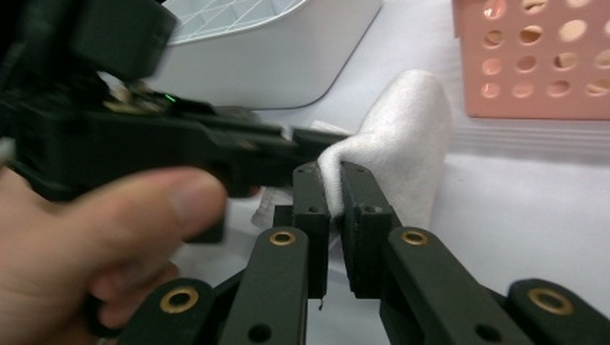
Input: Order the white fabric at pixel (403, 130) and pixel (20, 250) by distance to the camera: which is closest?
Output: Pixel (20, 250), by the look of it.
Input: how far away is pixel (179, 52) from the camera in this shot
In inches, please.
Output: 10.7 inches or so.
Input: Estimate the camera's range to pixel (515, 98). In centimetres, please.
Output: 17.1 centimetres or so.
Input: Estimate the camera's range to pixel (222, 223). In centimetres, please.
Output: Looks like 10.7 centimetres.
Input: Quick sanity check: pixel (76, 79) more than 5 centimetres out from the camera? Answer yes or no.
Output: yes
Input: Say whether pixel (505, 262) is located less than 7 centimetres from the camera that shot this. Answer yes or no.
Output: no
